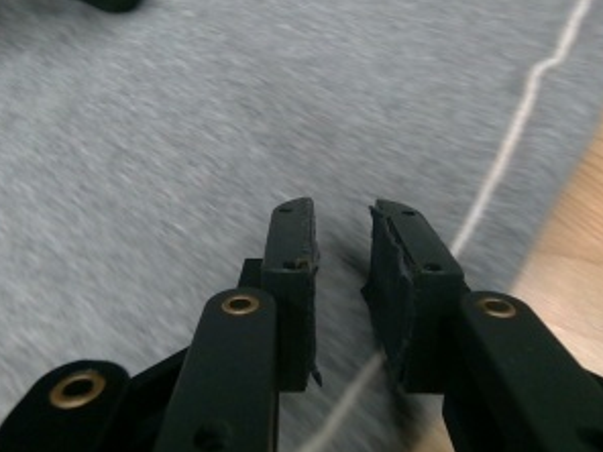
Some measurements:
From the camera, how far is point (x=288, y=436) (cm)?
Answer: 8.3
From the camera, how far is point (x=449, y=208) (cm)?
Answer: 9.8
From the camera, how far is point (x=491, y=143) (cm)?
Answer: 10.3
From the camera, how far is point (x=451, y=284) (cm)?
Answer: 7.0
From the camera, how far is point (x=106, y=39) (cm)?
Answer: 13.9
